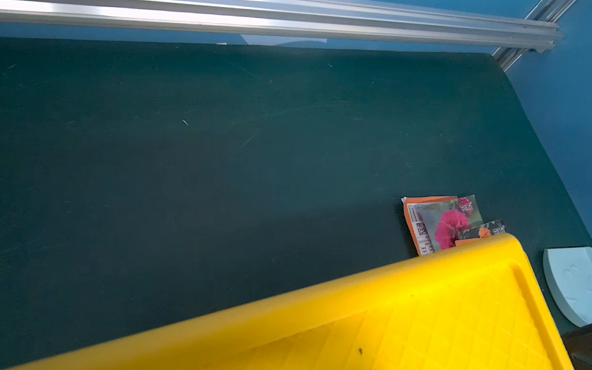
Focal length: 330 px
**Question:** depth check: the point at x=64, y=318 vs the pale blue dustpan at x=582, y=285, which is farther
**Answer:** The pale blue dustpan at x=582, y=285

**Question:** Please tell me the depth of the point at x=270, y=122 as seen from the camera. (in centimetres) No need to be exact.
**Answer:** Approximately 40 cm

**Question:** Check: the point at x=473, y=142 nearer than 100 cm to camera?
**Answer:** Yes

